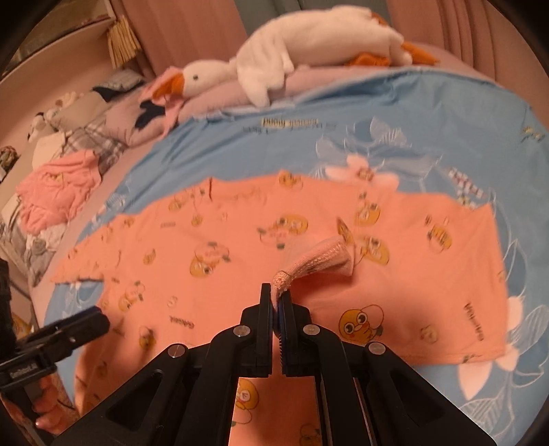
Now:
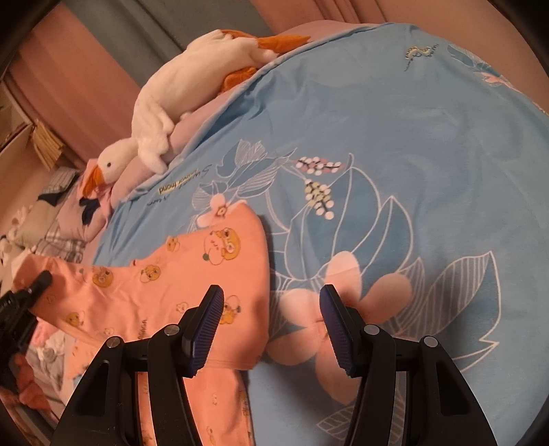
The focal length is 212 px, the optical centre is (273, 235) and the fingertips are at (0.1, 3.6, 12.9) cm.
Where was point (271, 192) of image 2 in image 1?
[427, 184]
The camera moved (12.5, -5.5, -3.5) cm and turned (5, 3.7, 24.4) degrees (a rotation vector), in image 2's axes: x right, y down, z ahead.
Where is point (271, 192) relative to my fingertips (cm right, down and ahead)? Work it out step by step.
Same point in image 1: (427, 184)
Lens distortion: too large to triangulate
Estimated depth: about 23.9 cm
Right of the camera = (x - centre x) * depth / focal length = (271 - 273) * 23.9 / 212 = -0.2 cm
Down from the camera = (y - centre y) * depth / focal length = (192 - 235) * 23.9 / 212 = -4.8 cm
From the fingertips = (right, down, depth) - fingertips = (-0.2, -4.8, 23.9) - (0.1, 3.6, 12.9) = (-0.3, -8.4, 11.0) cm
Between the fingers? no
